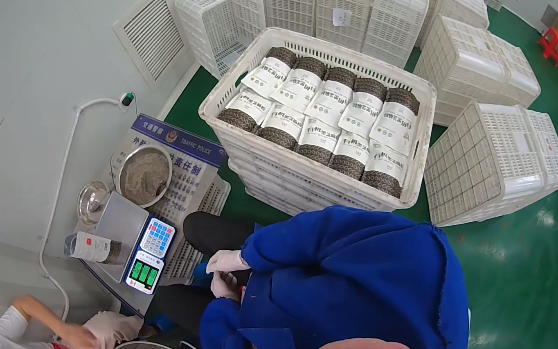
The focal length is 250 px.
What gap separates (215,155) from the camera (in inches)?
38.93

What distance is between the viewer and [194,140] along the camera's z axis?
1.021 meters

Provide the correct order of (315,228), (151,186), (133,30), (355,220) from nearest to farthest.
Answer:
(355,220) → (315,228) → (151,186) → (133,30)

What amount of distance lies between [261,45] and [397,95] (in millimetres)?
481

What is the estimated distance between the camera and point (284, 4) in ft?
4.830

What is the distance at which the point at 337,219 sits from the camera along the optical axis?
0.385m

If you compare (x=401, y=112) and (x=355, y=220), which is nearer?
(x=355, y=220)

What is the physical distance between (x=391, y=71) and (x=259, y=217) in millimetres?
928

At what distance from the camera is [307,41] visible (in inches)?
29.58

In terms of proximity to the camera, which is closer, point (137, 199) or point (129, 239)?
point (129, 239)

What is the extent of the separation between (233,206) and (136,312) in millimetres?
708

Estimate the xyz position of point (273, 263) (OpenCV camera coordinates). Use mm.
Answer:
(-10, 192, 521)

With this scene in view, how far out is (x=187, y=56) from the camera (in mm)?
1532

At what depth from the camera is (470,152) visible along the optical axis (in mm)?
830

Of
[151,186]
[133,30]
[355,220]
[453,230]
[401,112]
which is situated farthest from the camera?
[453,230]

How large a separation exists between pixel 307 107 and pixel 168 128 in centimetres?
66.9

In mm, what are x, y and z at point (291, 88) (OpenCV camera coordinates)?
(44, -279, 783)

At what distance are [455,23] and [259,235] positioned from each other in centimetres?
147.8

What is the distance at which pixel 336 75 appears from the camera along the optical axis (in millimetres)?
791

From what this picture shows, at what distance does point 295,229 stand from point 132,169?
2.494ft

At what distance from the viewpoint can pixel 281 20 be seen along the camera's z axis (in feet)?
5.426

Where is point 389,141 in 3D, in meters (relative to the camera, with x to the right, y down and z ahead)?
(0.333, -0.094, 0.698)
